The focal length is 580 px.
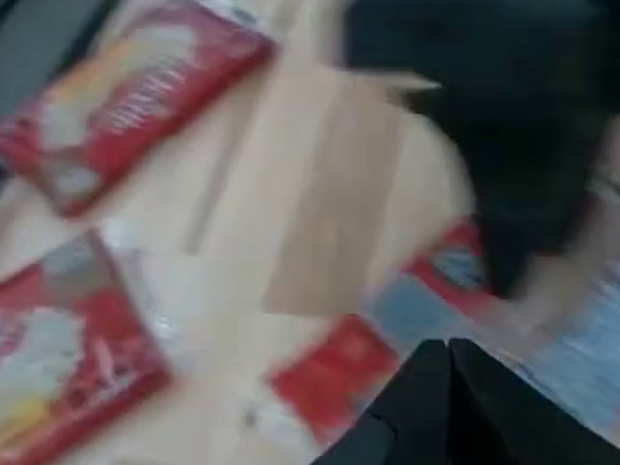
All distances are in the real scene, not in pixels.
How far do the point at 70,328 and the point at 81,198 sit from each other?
8.2 cm

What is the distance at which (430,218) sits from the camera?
0.271 meters

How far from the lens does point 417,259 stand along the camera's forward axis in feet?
0.850

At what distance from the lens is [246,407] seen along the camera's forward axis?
24.3 centimetres

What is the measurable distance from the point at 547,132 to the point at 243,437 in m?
0.166

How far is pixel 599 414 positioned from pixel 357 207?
145mm

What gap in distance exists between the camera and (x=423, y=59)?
136 mm

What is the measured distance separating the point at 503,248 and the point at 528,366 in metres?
0.059

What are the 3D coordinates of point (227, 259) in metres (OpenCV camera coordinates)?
(-0.039, 0.013, 0.288)

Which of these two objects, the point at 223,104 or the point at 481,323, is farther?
the point at 223,104

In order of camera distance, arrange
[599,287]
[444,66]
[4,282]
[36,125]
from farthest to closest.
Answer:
[36,125] → [4,282] → [599,287] → [444,66]

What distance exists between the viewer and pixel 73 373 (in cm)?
25.8

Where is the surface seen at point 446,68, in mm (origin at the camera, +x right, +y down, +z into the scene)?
(32, -38, 134)

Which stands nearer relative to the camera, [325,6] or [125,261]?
[125,261]

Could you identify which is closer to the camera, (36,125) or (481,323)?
(481,323)

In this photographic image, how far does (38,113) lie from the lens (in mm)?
362

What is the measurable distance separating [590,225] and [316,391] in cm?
14.3

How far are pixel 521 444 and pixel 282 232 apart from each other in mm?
231

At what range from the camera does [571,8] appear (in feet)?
0.379

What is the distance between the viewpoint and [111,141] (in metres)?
0.335

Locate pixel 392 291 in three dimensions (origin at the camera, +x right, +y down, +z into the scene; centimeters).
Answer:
(3.8, 2.6, 25.5)

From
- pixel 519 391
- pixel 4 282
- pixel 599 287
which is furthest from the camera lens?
pixel 4 282

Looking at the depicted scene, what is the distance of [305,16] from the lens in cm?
38.3
